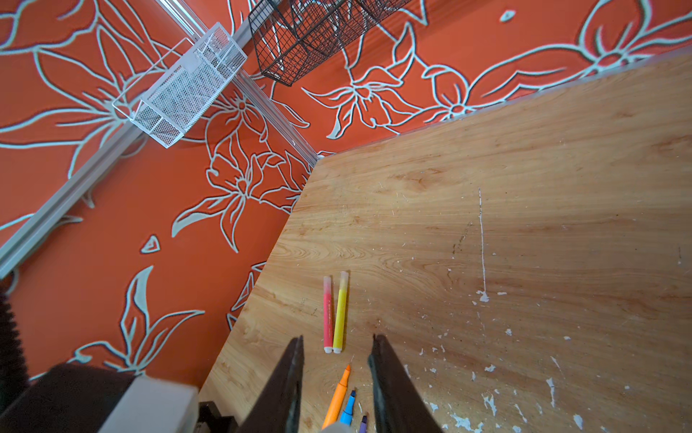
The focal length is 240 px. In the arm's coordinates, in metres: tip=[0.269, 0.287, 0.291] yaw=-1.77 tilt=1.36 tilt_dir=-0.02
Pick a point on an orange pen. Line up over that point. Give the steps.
Orange pen: at (338, 394)
Going straight down, the gripper lands: below the picture
Error right in the picture ≈ -0.199 m
Error up in the picture ≈ 0.057 m
Picture right, in the arm's axes = (cos(yaw), sin(yaw)) = (cos(-1.77), sin(-1.77)) = (-0.198, -0.980)
Picture up, in the arm's axes = (-sin(yaw), cos(yaw)) = (0.980, -0.198)
Move = error right × picture right + error up × picture up = -0.199 × (-0.198, -0.980) + 0.057 × (0.980, -0.198) = (0.095, 0.184) m
Goal = tip + move = (0.269, 0.287) + (0.095, 0.184) = (0.364, 0.471) m
Distance to move = √(0.095² + 0.184²) = 0.207 m
Lined up before moving (within 0.02 m)? 0.207 ≥ 0.02, so no
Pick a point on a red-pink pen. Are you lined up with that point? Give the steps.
Red-pink pen: at (327, 318)
Going straight down, the gripper lands: below the picture
Error right in the picture ≈ -0.222 m
Error up in the picture ≈ 0.167 m
Picture right, in the arm's axes = (cos(yaw), sin(yaw)) = (cos(-1.77), sin(-1.77)) = (-0.198, -0.980)
Picture up, in the arm's axes = (-sin(yaw), cos(yaw)) = (0.980, -0.198)
Move = error right × picture right + error up × picture up = -0.222 × (-0.198, -0.980) + 0.167 × (0.980, -0.198) = (0.208, 0.184) m
Goal = tip + move = (0.269, 0.287) + (0.208, 0.184) = (0.477, 0.471) m
Distance to move = √(0.208² + 0.184²) = 0.278 m
Lined up (within 0.02 m)? 0.278 ≥ 0.02, so no
